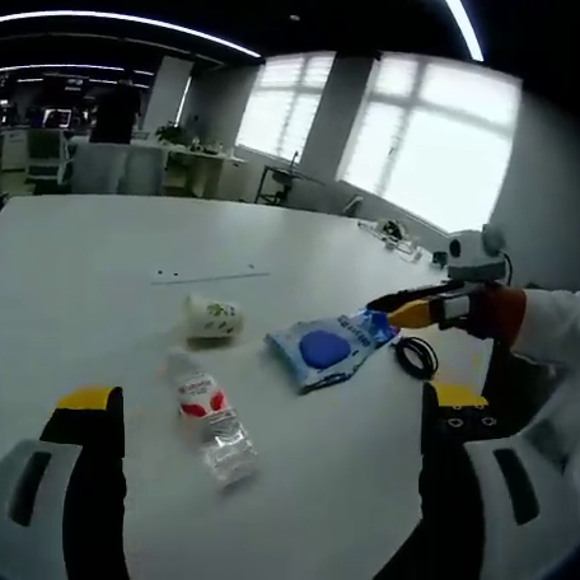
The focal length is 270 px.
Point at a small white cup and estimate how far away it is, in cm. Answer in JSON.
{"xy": [211, 318], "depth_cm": 36.9}
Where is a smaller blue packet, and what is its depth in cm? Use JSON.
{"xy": [378, 328], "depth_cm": 54.9}
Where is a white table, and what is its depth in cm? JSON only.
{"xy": [50, 275], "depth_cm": 37.7}
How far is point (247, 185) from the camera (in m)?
3.690
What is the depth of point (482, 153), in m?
1.662
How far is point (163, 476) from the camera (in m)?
0.192
